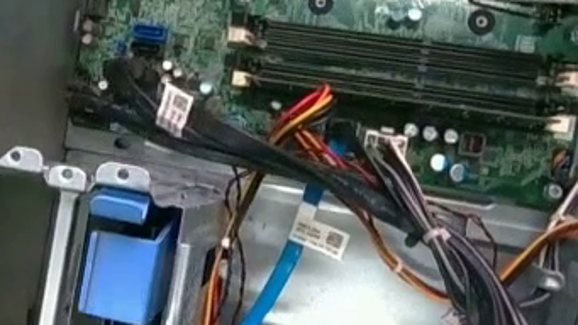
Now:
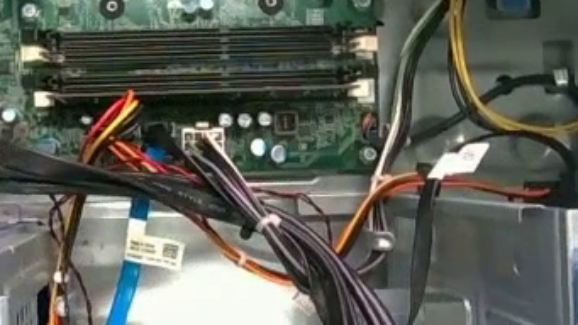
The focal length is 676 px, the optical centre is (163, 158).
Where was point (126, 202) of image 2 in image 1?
[299, 188]
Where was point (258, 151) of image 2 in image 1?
[437, 166]
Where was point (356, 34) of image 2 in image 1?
[567, 69]
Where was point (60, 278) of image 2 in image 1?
[227, 244]
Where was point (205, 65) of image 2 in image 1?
[401, 73]
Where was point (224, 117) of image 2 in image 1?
[410, 127]
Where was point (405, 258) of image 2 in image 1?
[573, 302]
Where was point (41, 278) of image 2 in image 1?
[211, 240]
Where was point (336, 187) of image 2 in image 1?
[511, 217]
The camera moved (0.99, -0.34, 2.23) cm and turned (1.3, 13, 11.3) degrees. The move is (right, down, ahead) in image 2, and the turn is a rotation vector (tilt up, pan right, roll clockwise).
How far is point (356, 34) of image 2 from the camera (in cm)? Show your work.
Match in image 1: (567, 69)
Lens distortion: small
Corrected for the turn = (567, 69) rotated by (-1.3, -13, -11.3) degrees = (360, 37)
Shift in x = 360 - 356 = 4 px, too small to triangulate
Estimated depth: about 30.1 cm
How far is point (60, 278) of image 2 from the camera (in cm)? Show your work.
Match in image 1: (227, 244)
Lens distortion: small
Corrected for the turn = (227, 244) rotated by (-1.3, -13, -11.3) degrees = (91, 261)
Shift in x = 91 - 60 = 31 px
Pixels from centre = 91 - 163 = -72 px
Depth = (focal length * move right - pixels from centre * move ahead) / shift = (676 * 0.99 - (-72) * 2.23) / 31 = (669.24 - (-160.56)) / 31 = 829.8 / 31 = 26.8 cm
